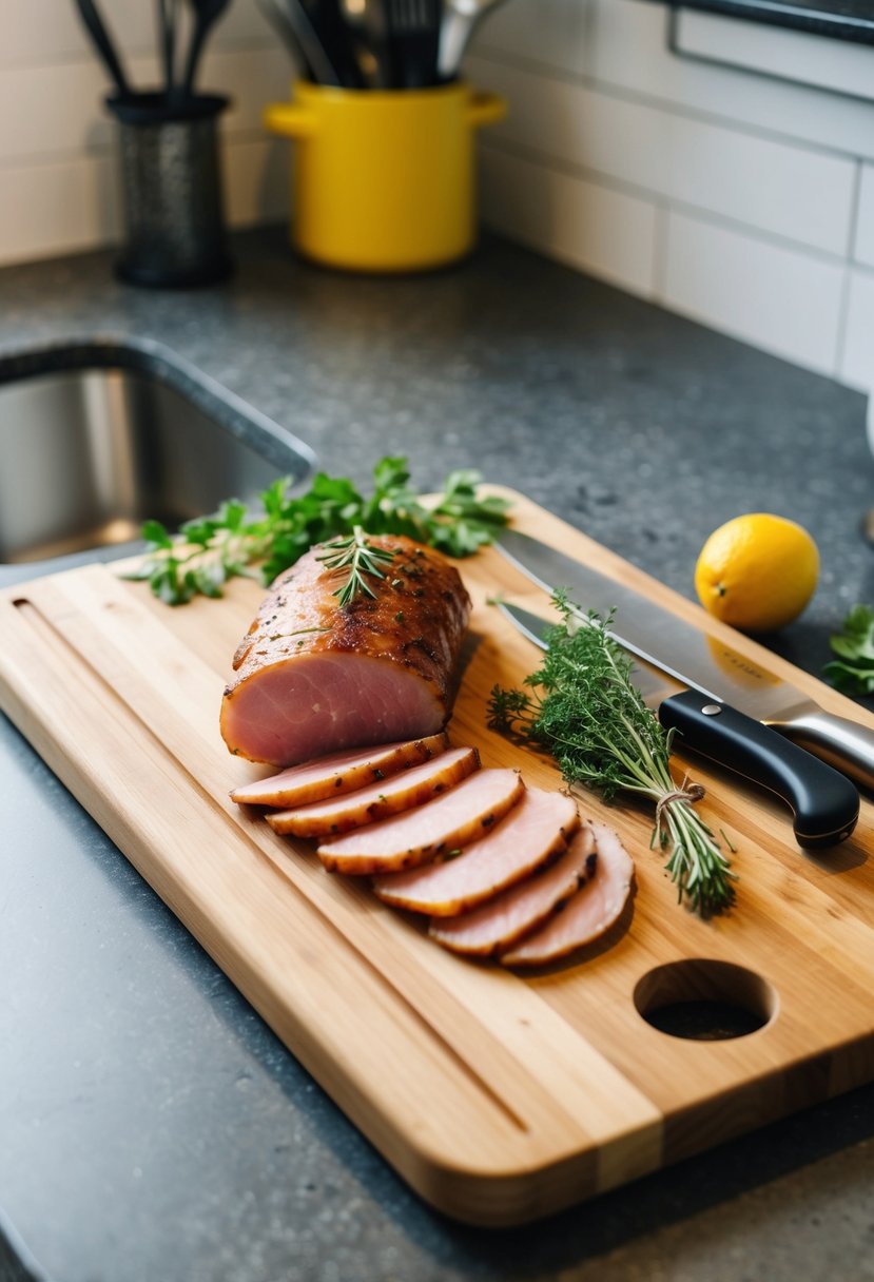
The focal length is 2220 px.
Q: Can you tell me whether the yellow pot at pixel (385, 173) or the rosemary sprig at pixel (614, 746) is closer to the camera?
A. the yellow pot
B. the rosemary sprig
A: B. the rosemary sprig
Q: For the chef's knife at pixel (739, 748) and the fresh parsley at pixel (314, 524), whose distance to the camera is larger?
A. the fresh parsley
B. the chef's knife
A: A. the fresh parsley
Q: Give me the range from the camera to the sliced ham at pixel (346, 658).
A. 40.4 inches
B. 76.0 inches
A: A. 40.4 inches
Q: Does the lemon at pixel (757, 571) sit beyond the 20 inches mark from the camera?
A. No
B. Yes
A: B. Yes
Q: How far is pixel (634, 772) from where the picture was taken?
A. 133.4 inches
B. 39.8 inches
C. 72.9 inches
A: B. 39.8 inches
